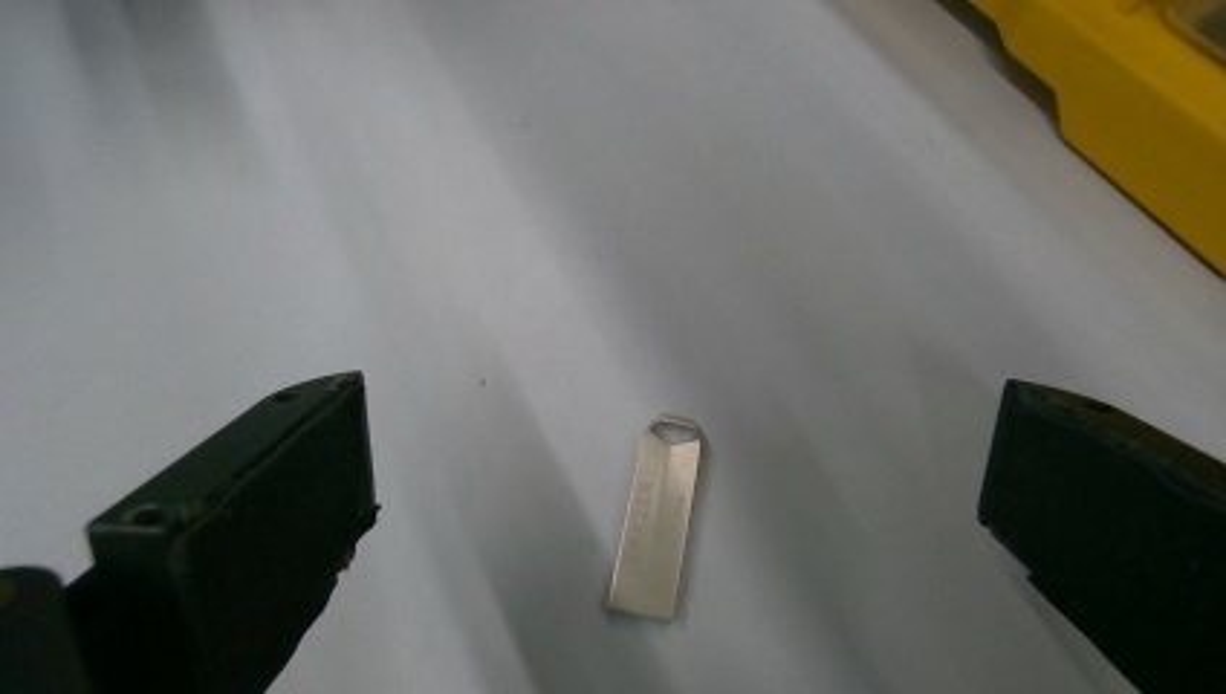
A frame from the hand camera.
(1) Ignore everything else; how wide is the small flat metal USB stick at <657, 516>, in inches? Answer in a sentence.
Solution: The small flat metal USB stick at <657, 516> measures 0.5 inches across.
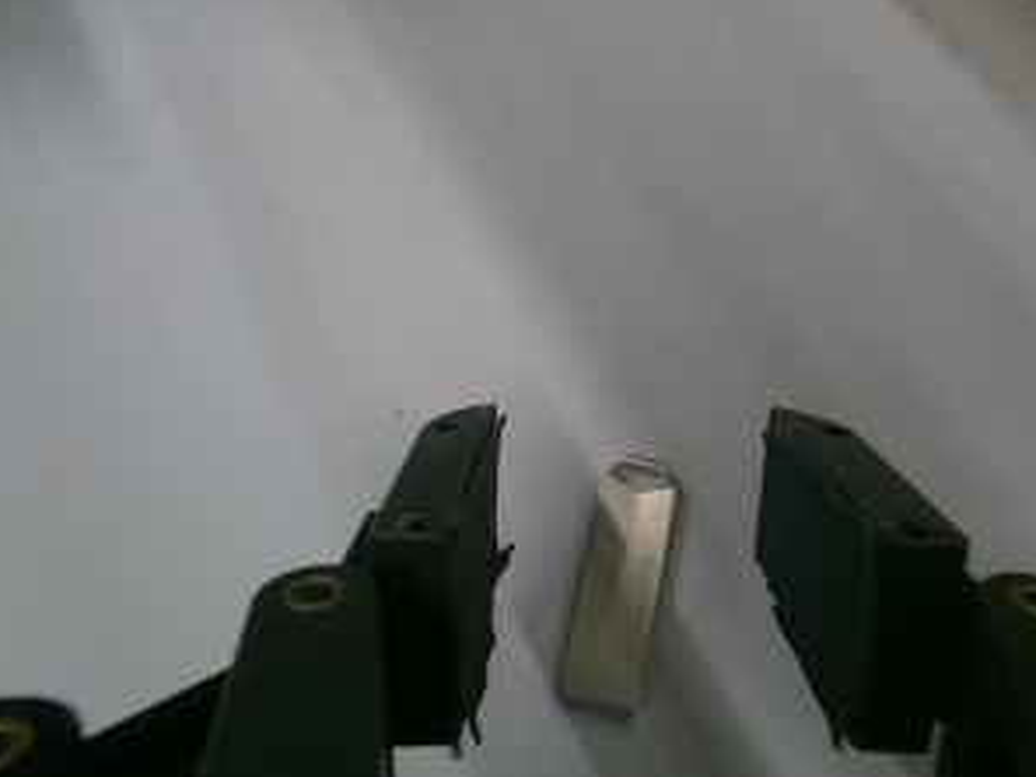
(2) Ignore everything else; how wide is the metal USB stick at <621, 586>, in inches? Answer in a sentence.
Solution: The metal USB stick at <621, 586> measures 0.5 inches across.
